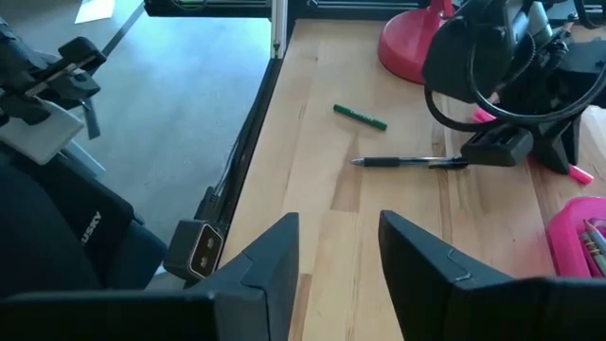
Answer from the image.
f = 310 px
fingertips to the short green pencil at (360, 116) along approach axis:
29.0 cm
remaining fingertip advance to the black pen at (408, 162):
23.1 cm
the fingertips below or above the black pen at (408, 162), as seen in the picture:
below
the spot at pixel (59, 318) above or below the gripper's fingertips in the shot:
below
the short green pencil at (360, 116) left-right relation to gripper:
right
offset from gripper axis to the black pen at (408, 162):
10.1 cm right, then 5.4 cm down
